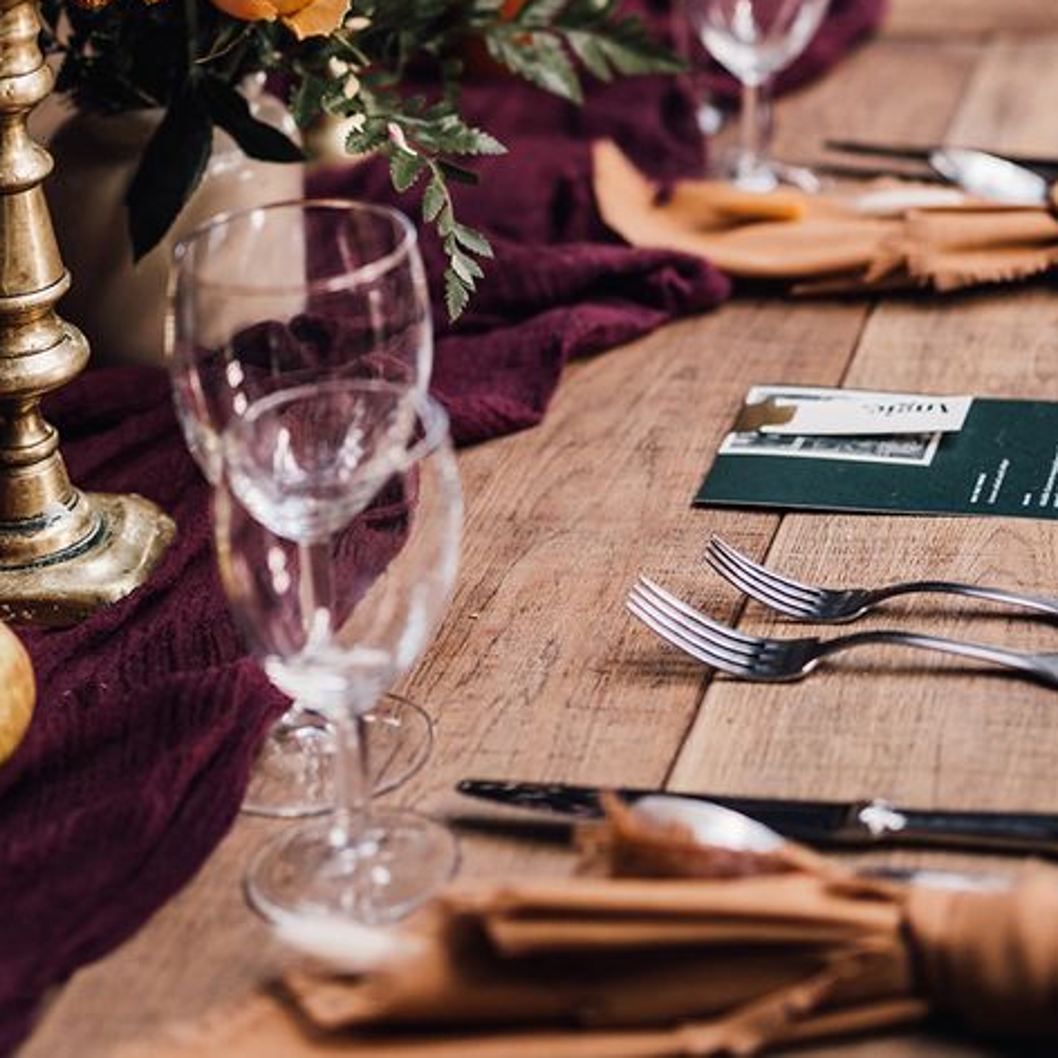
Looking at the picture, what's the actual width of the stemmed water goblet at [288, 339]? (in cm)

About 7.9 centimetres.

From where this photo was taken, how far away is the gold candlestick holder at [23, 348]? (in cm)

About 126.9 centimetres.

